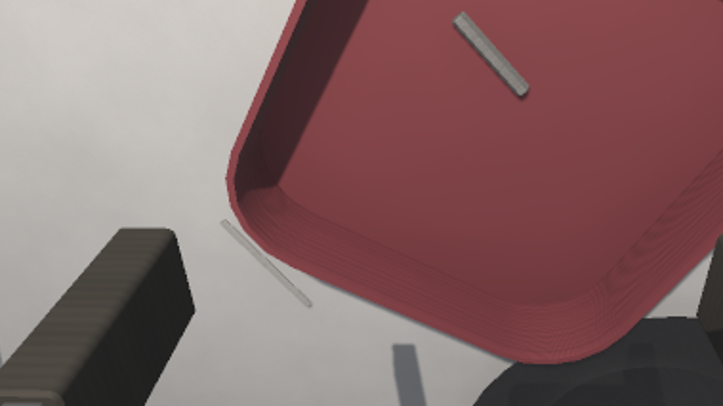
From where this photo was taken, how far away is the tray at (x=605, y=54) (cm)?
approximately 24.1 centimetres
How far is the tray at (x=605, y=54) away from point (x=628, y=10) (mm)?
approximately 20 millimetres
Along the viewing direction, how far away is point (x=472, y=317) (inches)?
approximately 11.9 inches
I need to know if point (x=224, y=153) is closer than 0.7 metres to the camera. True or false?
true
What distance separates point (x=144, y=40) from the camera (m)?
approximately 0.275 metres
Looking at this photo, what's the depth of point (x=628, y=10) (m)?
approximately 0.230 metres
